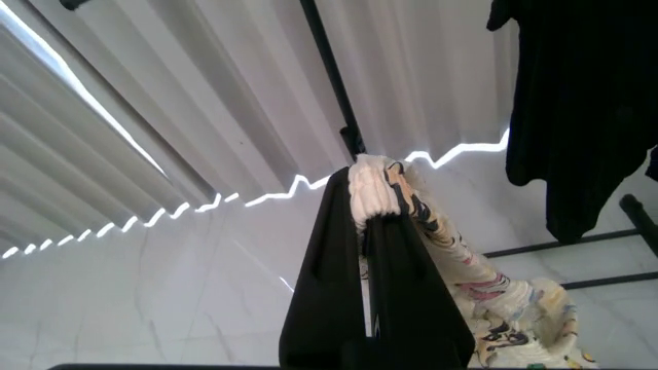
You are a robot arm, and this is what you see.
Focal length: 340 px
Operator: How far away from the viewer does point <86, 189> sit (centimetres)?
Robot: Somewhere near 174.9 centimetres.
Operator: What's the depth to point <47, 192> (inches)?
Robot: Somewhere near 69.6 inches.
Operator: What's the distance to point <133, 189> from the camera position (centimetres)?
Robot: It's 173.4 centimetres away.
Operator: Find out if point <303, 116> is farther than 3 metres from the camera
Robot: No.
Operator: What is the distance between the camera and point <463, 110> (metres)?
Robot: 1.245 metres.
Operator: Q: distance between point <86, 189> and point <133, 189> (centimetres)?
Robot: Estimated: 25.6 centimetres.
